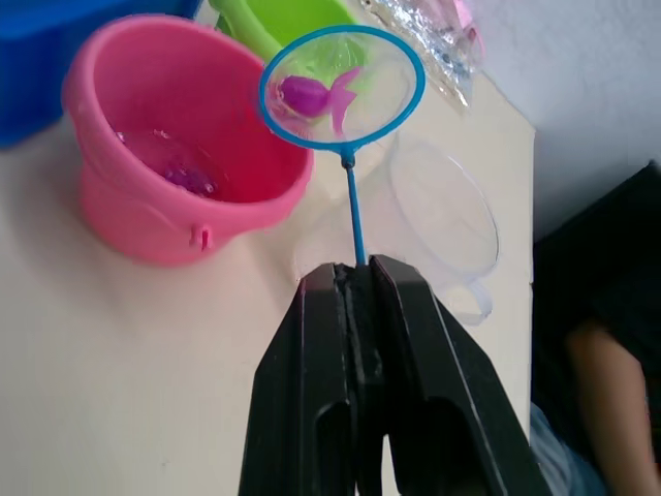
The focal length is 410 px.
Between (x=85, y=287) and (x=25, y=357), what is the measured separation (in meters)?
0.037

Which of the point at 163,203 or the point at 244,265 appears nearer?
the point at 163,203

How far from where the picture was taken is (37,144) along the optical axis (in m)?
0.197

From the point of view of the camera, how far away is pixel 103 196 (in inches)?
6.88

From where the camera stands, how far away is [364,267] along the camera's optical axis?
0.287 feet

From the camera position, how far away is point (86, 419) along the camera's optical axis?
16.8 centimetres

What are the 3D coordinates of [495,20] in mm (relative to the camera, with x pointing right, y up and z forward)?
(273, 373, 664)

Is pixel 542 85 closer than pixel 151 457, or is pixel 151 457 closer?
pixel 151 457

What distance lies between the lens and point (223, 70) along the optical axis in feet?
0.683

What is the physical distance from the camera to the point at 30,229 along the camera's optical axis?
0.183 m

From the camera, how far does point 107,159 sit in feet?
0.501

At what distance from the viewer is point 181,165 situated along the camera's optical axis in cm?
23.7

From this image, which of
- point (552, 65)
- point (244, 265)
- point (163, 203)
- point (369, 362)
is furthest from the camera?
point (552, 65)

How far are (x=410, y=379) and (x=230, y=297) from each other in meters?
0.183

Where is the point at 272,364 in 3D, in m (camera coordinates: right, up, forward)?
(-0.009, -0.019, 0.063)

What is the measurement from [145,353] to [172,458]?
4.9 cm

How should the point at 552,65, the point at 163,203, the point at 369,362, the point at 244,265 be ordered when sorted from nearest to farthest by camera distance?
1. the point at 369,362
2. the point at 163,203
3. the point at 244,265
4. the point at 552,65

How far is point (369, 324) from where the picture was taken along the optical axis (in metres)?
0.072

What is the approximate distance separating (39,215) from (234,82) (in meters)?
0.115

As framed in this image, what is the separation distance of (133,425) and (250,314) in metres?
0.080

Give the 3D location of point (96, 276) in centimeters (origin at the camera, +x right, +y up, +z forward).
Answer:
(-11.2, -1.5, 19.2)

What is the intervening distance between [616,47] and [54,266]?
2.695 feet
